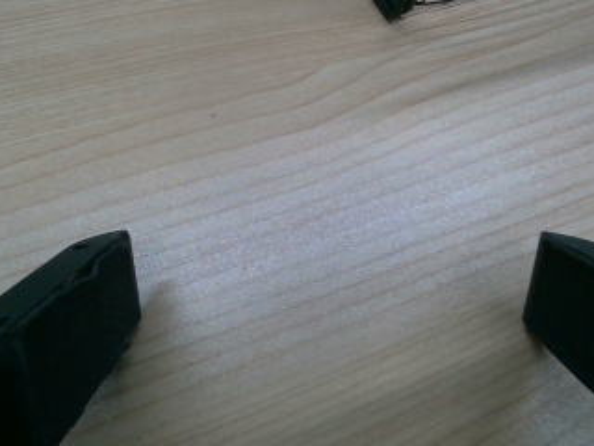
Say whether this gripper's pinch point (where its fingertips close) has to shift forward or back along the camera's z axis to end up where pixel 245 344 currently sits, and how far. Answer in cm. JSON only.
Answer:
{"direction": "back", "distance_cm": 2.0}

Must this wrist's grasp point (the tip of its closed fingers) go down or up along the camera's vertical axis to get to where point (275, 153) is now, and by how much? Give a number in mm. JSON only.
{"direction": "up", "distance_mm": 28}

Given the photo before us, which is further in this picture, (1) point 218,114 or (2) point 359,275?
(1) point 218,114

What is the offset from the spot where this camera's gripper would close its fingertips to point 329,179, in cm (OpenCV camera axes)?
(0.2, -2.0, 0.1)

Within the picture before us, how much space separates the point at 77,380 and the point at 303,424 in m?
0.047

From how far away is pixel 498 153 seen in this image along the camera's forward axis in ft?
0.392

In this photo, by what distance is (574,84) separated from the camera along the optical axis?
0.434 feet

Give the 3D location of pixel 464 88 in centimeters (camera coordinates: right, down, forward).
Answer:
(5.4, -4.4, 13.1)

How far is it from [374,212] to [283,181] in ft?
0.088

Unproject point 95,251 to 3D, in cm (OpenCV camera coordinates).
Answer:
(-3.7, 0.5, 7.3)

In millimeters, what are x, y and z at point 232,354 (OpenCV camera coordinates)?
(-15, 30, 93)

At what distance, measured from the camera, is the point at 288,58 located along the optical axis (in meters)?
0.135

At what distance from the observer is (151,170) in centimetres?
11.5

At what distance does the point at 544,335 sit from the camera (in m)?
0.087

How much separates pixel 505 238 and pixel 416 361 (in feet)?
0.137

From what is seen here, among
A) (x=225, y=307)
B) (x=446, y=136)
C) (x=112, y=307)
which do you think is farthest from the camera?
(x=446, y=136)

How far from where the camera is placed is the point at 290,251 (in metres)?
0.104

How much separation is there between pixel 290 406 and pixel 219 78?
0.327ft

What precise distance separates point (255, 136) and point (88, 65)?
0.064 metres

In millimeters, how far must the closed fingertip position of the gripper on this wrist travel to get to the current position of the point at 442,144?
48

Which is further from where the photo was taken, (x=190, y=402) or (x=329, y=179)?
(x=329, y=179)

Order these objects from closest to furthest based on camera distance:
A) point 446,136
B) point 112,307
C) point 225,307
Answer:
1. point 112,307
2. point 225,307
3. point 446,136

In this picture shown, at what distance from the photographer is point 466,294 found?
100mm

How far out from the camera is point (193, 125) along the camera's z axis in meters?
0.122

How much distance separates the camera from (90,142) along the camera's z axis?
0.119m

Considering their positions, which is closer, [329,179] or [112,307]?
[112,307]

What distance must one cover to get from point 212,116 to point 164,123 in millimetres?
15
